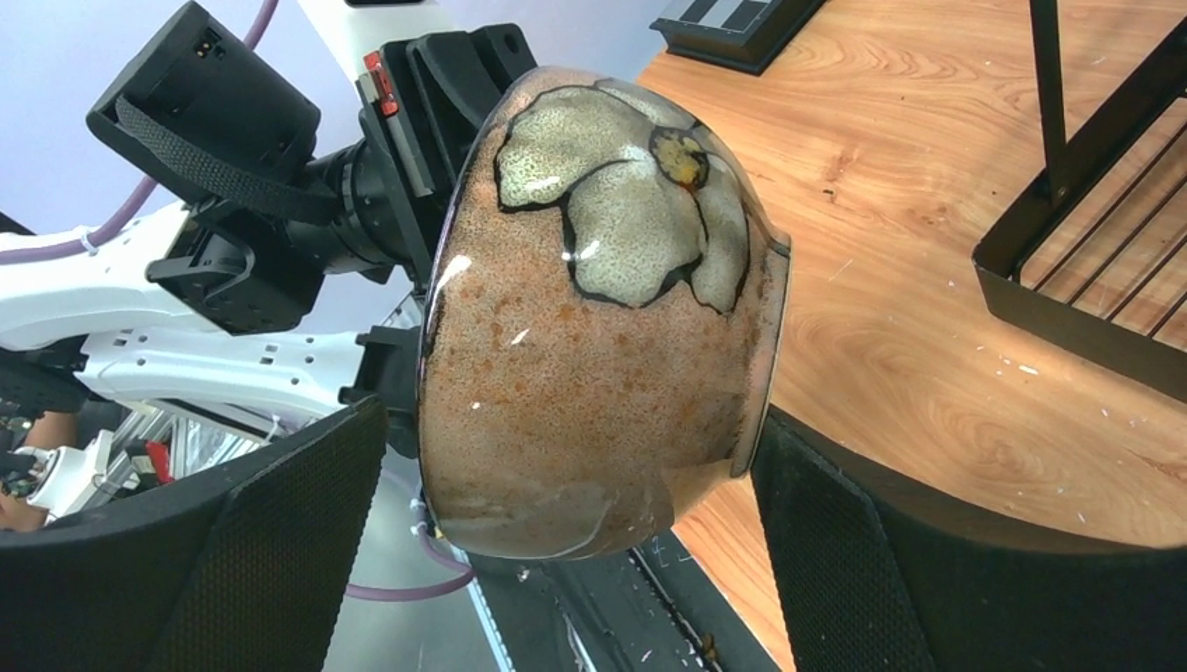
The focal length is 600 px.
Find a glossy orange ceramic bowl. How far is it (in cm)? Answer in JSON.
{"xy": [608, 293], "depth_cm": 10.4}
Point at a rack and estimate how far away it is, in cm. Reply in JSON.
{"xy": [1081, 255], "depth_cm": 33.4}
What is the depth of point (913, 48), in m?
0.475
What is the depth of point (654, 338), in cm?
10.5
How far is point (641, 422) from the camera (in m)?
0.107
